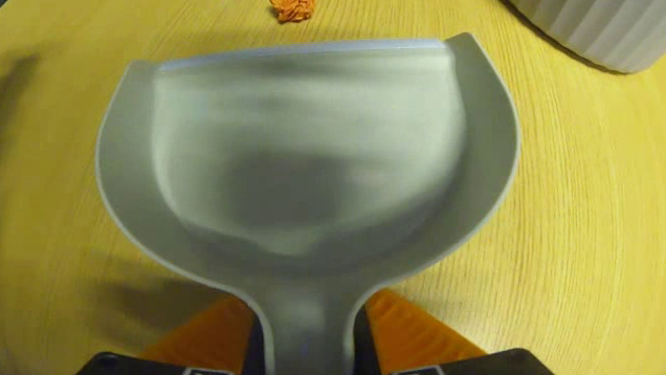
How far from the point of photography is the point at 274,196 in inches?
6.31

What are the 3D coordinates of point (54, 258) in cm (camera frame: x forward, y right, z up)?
(14.8, -16.7, -5.8)

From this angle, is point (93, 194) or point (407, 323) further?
point (93, 194)

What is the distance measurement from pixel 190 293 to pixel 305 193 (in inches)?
3.20

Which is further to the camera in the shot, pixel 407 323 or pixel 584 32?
pixel 584 32

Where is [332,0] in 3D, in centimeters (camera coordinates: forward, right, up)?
(21.1, 0.2, 15.5)

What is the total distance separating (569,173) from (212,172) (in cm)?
20.3

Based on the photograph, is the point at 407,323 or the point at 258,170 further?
the point at 258,170

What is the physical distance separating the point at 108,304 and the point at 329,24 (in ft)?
0.791

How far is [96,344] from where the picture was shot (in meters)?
0.133

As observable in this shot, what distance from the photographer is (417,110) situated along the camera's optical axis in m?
0.165

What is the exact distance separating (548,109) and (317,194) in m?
0.158

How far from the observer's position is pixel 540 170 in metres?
0.165

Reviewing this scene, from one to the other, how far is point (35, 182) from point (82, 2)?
0.240 metres

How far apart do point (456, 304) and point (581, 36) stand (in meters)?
0.219

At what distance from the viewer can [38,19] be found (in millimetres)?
228

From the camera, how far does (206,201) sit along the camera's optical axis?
0.523 feet

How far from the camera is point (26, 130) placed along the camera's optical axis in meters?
0.178

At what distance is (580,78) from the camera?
7.35 inches

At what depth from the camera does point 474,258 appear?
0.497 feet

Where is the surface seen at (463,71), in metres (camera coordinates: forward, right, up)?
(0.161, 0.072, 0.068)
